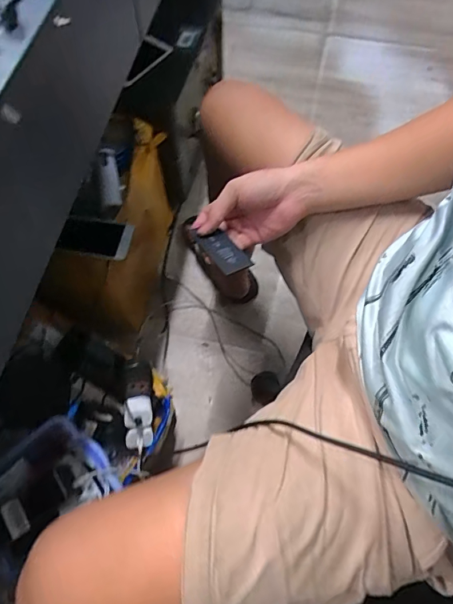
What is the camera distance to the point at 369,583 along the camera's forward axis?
0.382 meters

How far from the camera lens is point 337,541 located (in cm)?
37.9

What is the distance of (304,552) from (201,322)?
0.685m

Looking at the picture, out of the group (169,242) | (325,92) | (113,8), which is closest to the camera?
(113,8)

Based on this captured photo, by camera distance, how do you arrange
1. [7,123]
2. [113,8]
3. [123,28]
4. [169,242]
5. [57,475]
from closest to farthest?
1. [7,123]
2. [113,8]
3. [123,28]
4. [57,475]
5. [169,242]

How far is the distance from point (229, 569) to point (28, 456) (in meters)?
0.447

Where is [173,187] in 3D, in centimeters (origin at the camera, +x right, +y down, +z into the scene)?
(-13.1, -28.0, 103.9)

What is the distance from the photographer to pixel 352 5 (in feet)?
4.494

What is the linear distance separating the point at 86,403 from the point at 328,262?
0.475m

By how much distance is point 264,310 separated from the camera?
1040 millimetres

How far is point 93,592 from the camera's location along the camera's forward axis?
0.352m

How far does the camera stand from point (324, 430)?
450 mm

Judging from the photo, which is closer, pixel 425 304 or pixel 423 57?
pixel 425 304

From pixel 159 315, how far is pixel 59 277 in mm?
318

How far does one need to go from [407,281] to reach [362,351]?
86 mm

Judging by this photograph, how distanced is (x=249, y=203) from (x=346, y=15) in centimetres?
123.3

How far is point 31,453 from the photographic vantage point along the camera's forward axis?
2.221ft

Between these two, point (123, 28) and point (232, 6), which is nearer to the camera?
point (123, 28)

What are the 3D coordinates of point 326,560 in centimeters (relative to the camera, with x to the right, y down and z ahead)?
(8.9, 23.0, 37.7)

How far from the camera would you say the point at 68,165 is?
0.497m

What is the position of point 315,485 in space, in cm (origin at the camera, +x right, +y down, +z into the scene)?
(8.3, 17.2, 39.7)

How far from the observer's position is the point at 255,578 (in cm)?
36.3

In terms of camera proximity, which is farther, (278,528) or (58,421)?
(58,421)
